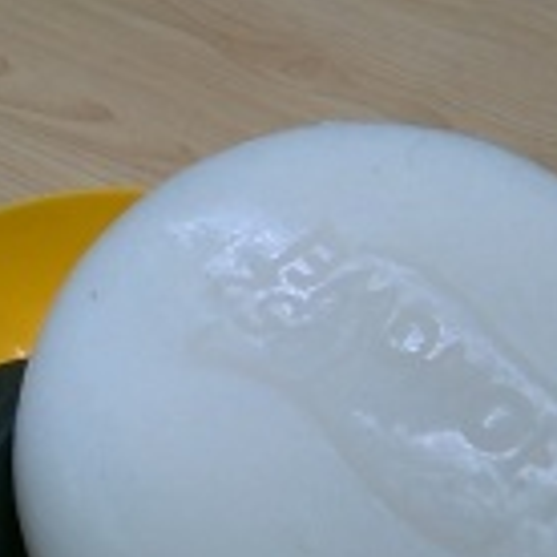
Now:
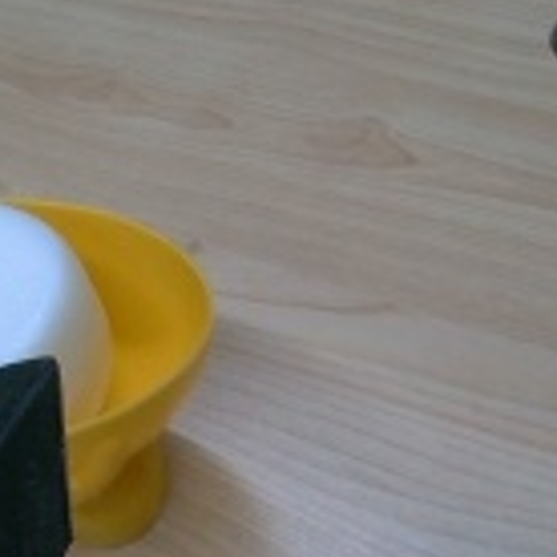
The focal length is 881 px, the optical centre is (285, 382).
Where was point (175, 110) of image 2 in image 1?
[386, 101]
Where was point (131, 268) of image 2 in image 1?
hidden
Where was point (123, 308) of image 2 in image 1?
hidden
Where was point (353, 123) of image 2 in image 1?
out of view
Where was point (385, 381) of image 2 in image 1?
out of view
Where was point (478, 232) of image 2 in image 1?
out of view
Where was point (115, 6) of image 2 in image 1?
out of view
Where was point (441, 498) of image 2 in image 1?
out of view
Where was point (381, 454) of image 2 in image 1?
out of view
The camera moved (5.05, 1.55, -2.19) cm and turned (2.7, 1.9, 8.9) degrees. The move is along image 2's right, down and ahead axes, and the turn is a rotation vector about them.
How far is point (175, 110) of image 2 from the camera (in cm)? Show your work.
Match in image 1: (386, 101)
Lens distortion: small
Corrected for the turn = (386, 101) rotated by (-2.7, -1.9, -8.9) degrees = (315, 137)
Parallax in x = 315 - 175 = 140 px
Pixels from centre = 315 - 285 = 30 px
Depth = (focal length * move right - pixels from centre * move ahead) / parallax = (881 * 5.05 - 30 * (-2.19)) / 140 = (4449.05 - (-65.7)) / 140 = 4514.75 / 140 = 32.2 cm
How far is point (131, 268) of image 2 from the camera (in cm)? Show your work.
Match in image 1: hidden, so can't triangulate
Estimated depth ≈ 20.8 cm
